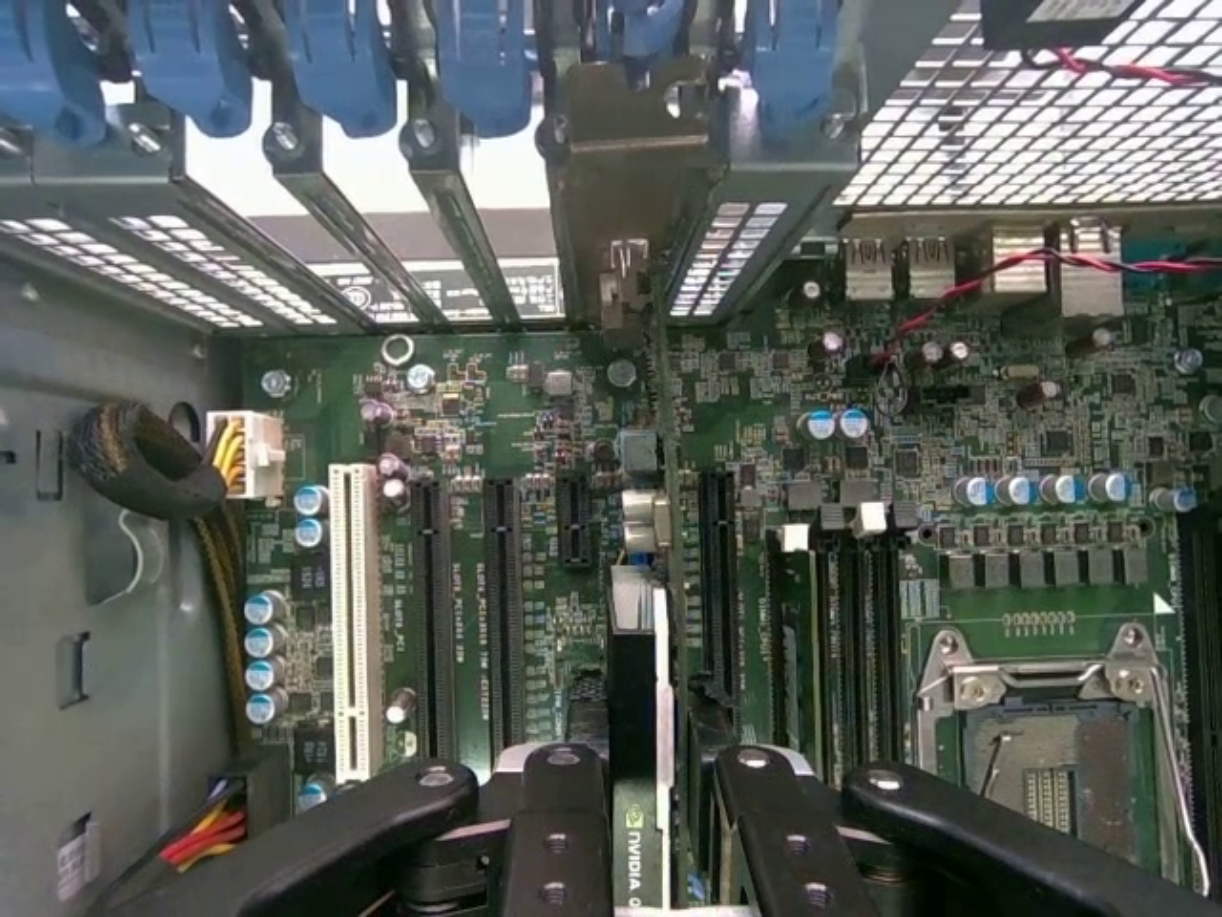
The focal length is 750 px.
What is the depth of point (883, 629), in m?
0.216
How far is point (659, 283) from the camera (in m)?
0.171
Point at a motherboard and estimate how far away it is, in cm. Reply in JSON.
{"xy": [871, 543], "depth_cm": 21.0}
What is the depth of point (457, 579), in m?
0.216
